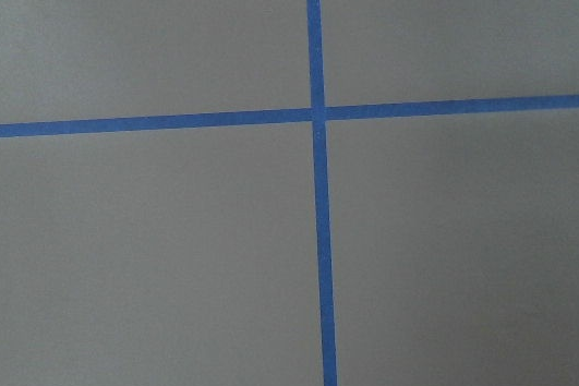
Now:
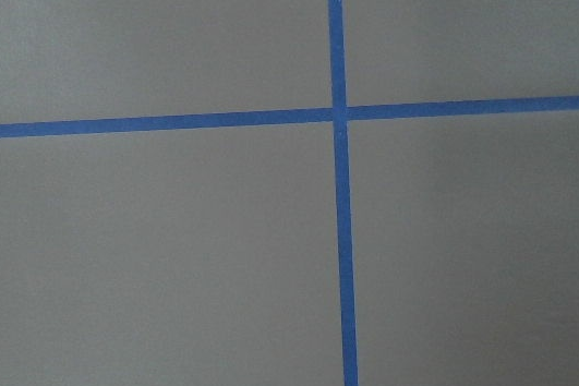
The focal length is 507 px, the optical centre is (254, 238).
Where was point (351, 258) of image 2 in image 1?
[330, 254]
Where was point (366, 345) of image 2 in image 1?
[345, 338]
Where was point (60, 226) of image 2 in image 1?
[47, 223]
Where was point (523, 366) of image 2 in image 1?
[497, 358]
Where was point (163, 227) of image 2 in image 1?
[147, 224]
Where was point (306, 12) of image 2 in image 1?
[286, 15]
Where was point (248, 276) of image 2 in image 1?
[230, 271]
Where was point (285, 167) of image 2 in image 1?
[266, 165]
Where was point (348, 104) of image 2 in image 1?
[326, 104]
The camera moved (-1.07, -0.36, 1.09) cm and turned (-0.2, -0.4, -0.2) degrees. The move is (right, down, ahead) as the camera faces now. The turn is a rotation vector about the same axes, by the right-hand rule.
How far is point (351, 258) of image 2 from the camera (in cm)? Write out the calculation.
Match in image 1: (330, 254)
Lens distortion: small
Without the rotation = (330, 254) rotated by (0.2, 0.4, 0.2) degrees = (334, 253)
Parallax in x = 334 - 351 = -17 px
Pixels from centre = 334 - 254 = 80 px
Depth = (focal length * move right - pixels from centre * move ahead) / parallax = (507 * (-1.07) - 80 * 1.09) / (-17) = (-542.49 - 87.2) / (-17) = -629.69 / (-17) = 37.0 cm
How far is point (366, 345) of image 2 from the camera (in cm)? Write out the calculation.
Match in image 1: (345, 338)
Lens distortion: small
Without the rotation = (345, 338) rotated by (0.2, 0.4, 0.2) degrees = (348, 337)
Parallax in x = 348 - 366 = -18 px
Pixels from centre = 348 - 254 = 94 px
Depth = (focal length * move right - pixels from centre * move ahead) / parallax = (507 * (-1.07) - 94 * 1.09) / (-18) = (-542.49 - 102.46) / (-18) = -644.95 / (-18) = 35.8 cm
